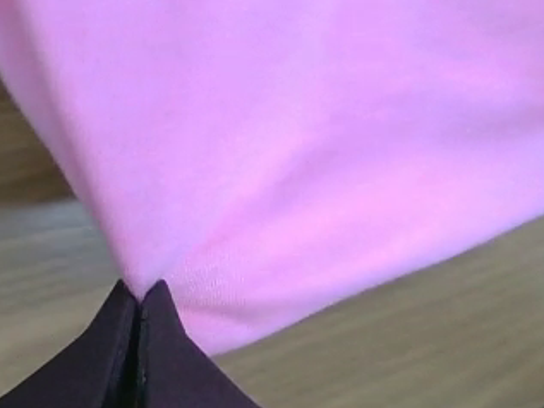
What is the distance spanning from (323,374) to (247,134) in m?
0.155

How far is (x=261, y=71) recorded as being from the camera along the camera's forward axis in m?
0.198

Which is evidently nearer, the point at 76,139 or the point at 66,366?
the point at 66,366

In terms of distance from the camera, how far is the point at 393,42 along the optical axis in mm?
223

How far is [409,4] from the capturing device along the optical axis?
228mm

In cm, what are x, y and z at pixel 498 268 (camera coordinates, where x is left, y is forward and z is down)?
(-11.0, 35.0, 3.2)

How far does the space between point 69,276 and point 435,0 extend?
153 mm

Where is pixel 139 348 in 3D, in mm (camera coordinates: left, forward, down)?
(20, 101, 22)

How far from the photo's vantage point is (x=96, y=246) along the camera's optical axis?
0.226 m

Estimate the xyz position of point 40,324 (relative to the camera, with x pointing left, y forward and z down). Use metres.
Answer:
(0.079, 0.222, 0.042)

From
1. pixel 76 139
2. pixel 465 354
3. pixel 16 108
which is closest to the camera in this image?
pixel 76 139

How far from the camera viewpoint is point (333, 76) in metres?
0.210

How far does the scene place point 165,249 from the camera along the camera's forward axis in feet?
0.493

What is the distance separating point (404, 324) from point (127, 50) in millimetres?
199

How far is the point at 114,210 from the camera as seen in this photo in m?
0.156

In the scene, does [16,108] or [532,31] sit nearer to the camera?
[16,108]

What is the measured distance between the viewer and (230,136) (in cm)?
18.2

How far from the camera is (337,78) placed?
0.689 feet

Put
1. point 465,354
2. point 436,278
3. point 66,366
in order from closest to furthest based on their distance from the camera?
point 66,366, point 436,278, point 465,354

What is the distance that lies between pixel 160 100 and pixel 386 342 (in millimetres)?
188

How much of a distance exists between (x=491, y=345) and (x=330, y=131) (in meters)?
0.213

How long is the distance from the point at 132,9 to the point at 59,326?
0.111m

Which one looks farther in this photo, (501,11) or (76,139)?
(501,11)
